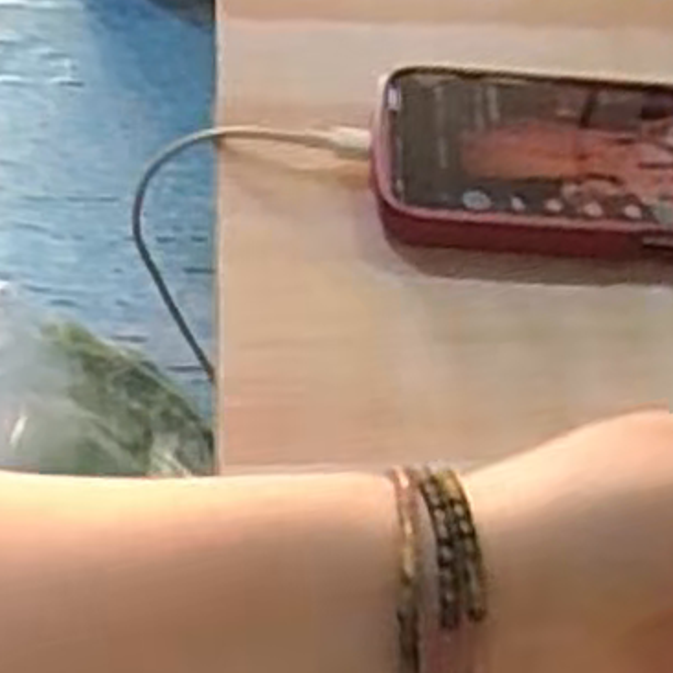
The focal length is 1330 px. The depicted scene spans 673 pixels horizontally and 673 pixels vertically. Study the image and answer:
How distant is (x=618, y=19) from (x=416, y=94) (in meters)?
0.103

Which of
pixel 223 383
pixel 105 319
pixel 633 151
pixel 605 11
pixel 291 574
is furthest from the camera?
pixel 105 319

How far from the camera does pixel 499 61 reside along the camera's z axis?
47.0 centimetres

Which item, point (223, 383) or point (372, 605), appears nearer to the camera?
point (372, 605)

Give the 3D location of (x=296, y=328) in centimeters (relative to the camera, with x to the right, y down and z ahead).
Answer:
(-1.2, -0.2, 39.9)

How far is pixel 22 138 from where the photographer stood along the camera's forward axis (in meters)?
1.147

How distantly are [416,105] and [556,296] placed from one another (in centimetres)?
8.1

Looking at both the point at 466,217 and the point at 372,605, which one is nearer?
the point at 372,605

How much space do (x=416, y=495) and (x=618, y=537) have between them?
42 mm

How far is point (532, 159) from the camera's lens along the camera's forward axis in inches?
17.18

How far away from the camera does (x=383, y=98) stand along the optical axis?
1.466 feet

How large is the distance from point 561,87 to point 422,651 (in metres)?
0.259

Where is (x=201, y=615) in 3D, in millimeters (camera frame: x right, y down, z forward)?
(-26, 54, 257)

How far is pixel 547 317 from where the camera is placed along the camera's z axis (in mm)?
413

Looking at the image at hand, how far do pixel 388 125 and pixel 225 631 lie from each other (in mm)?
226

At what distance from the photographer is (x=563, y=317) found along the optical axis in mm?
414

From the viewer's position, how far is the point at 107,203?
3.585 ft

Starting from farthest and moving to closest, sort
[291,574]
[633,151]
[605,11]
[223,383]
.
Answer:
[605,11]
[633,151]
[223,383]
[291,574]

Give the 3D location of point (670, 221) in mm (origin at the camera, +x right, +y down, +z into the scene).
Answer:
(106, -36, 421)

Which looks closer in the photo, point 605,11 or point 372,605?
point 372,605

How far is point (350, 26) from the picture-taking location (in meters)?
0.491

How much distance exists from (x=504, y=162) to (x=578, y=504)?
0.646 ft

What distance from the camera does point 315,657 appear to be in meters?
0.259
